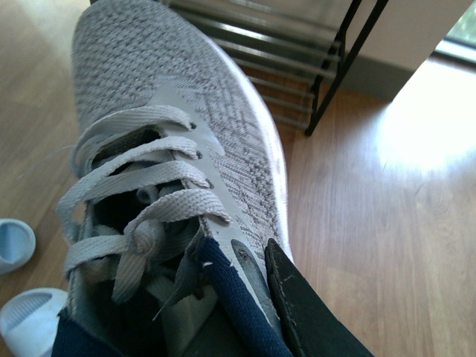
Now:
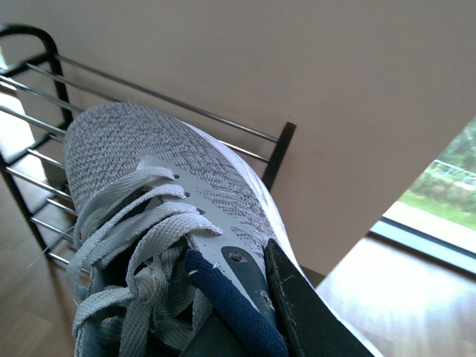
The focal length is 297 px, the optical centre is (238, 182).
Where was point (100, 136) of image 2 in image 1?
moved
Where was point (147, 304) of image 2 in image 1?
moved
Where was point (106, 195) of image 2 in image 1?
moved
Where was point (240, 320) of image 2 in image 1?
on the gripper
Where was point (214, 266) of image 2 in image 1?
on the gripper
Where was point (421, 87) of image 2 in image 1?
out of view
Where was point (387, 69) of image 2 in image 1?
out of view
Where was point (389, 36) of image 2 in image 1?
out of view
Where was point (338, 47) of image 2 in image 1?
out of view
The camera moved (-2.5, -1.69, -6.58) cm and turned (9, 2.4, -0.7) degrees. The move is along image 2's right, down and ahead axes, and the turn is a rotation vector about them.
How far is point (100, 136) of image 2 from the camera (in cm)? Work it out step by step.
In image 1: it moved, so can't triangulate
Estimated depth ≈ 16.7 cm
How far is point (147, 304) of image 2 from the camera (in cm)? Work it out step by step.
In image 1: it moved, so can't triangulate
Estimated depth ≈ 9.1 cm
